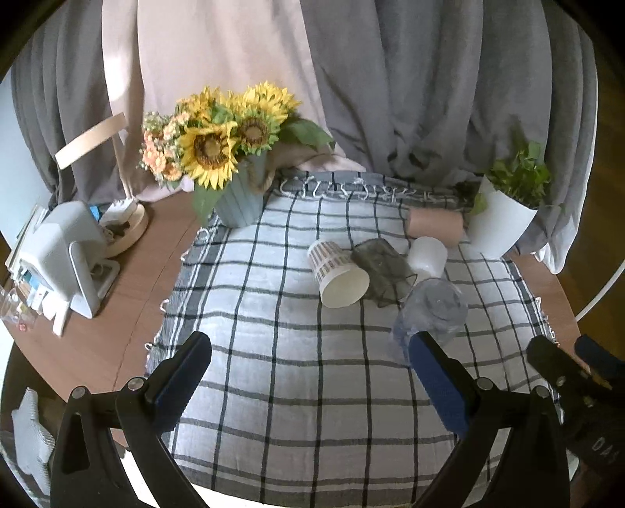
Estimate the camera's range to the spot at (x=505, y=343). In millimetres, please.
283 millimeters

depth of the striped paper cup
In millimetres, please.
304 millimeters

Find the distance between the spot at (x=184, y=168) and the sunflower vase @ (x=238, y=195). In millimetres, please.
132 millimeters

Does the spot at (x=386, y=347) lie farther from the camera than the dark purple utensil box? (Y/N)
not in frame

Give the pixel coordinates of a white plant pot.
(x=499, y=222)

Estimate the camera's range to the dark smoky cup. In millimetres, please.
338 millimeters

